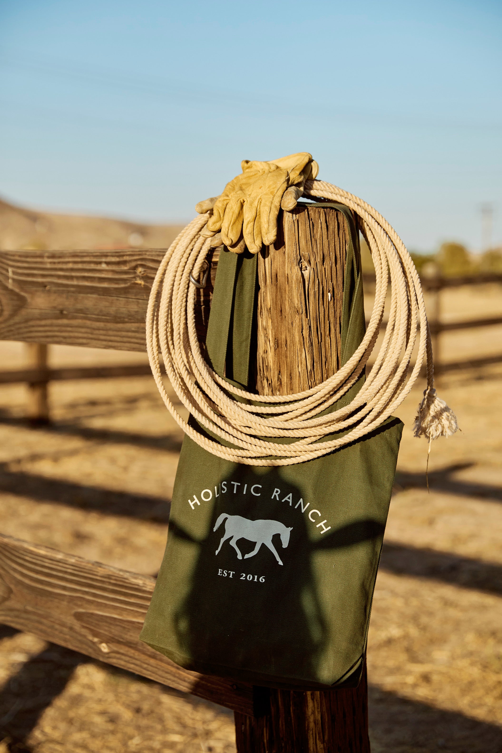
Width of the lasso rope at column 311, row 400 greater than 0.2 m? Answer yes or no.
Yes.
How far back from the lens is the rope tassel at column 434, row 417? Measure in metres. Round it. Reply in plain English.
The depth is 1.3 m.
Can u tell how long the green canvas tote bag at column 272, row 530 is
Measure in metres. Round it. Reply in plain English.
close to 0.6 m
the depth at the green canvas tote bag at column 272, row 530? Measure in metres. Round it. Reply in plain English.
Roughly 1.2 m.
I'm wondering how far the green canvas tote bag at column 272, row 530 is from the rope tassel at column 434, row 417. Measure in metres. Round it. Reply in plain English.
I get 0.3 m.
